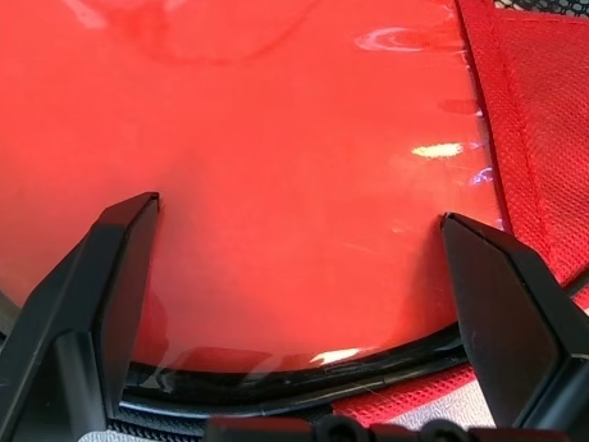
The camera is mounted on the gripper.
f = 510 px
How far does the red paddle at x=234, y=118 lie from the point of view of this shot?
13.9 cm
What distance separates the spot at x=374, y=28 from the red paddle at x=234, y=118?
5.4 cm
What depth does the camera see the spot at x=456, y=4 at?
16.5 cm
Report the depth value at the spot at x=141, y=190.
13.2 cm
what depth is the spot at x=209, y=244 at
12.9 cm
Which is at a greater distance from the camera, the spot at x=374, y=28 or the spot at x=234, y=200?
The spot at x=374, y=28
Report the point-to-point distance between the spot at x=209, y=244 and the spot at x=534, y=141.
9.5 cm
